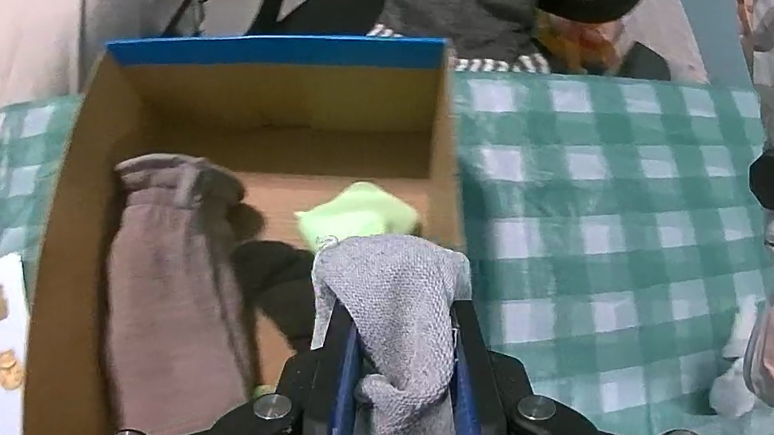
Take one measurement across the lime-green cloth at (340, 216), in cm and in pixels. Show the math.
Real size ≈ 7.8 cm
Edges: (296, 224), (408, 204)
Size in the image = √((408 − 296)² + (224 − 204)²) = 114 px
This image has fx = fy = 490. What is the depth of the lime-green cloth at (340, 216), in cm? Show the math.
Depth = focal length × real size ÷ size in the image = 490 × 7.8 ÷ 114 = 33.5 cm
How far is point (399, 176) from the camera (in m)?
0.36
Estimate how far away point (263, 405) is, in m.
0.08
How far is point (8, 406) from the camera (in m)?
0.27
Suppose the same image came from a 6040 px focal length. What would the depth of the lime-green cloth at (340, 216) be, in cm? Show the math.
Depth = focal length × real size ÷ size in the image = 6040 × 7.8 ÷ 114 = 413.3 cm
